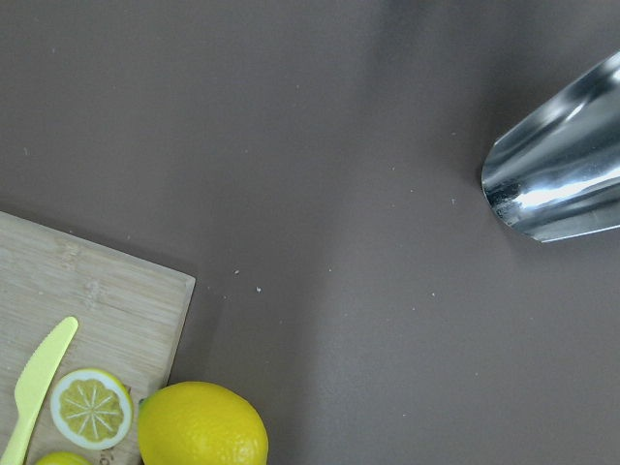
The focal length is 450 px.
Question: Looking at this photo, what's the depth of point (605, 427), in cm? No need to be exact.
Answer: 30 centimeters

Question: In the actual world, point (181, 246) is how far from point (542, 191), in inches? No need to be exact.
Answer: 9 inches

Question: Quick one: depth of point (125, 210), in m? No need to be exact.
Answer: 0.32 meters

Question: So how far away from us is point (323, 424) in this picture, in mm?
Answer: 317 millimeters

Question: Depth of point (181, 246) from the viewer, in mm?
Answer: 316 millimeters

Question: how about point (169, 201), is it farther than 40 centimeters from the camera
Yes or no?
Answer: no

